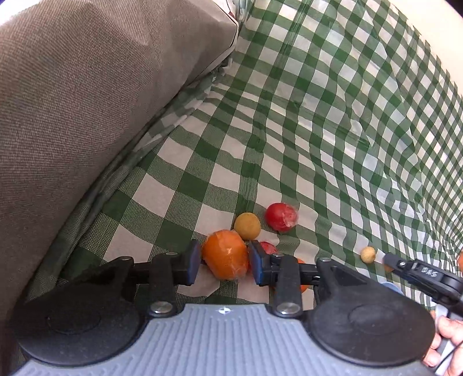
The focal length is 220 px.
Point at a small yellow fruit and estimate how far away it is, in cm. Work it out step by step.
Position in the image: (246, 226)
Edge pixels: (238, 216), (257, 235)
Apparent span = sqrt((257 - 238)^2 + (235 - 216)^2) = 27 px
Actual span: about 2.6 cm
Distance from the camera = focal length * actual span / apparent span = 220 * 2.6 / 27 = 21.2 cm
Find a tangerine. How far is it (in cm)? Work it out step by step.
Position in the image: (224, 248)
Edge pixels: (212, 233), (241, 277)
Apparent span = sqrt((241 - 212)^2 + (277 - 233)^2) = 53 px
Actual span: about 4.1 cm
Distance from the camera = focal length * actual span / apparent span = 220 * 4.1 / 53 = 17.0 cm
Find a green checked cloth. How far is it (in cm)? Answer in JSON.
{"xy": [333, 114], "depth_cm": 40.3}
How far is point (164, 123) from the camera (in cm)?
23.1
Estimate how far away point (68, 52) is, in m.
0.06
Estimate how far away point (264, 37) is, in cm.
35.7
